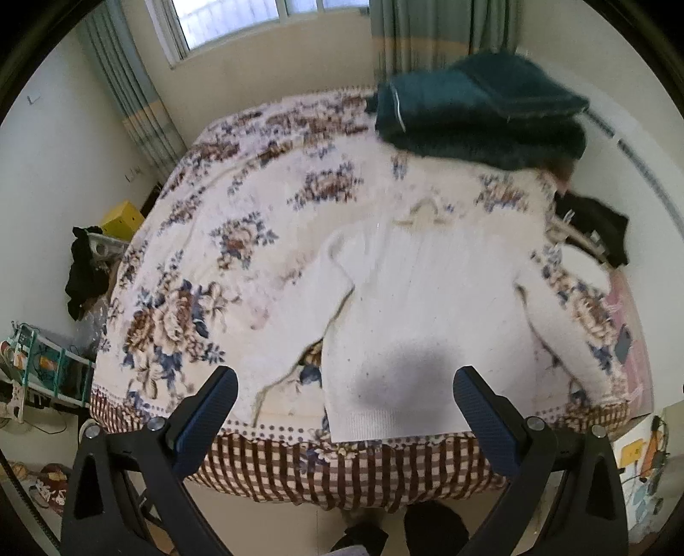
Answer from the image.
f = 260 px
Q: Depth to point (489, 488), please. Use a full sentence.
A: Seen from the camera, point (489, 488) lies at a depth of 37.7 centimetres.
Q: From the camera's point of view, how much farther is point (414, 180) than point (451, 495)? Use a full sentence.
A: Depth-wise, point (414, 180) exceeds point (451, 495) by 36.4 centimetres.
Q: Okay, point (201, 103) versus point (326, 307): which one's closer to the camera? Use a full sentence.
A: The nearer to the camera, of point (201, 103) and point (326, 307), is point (326, 307).
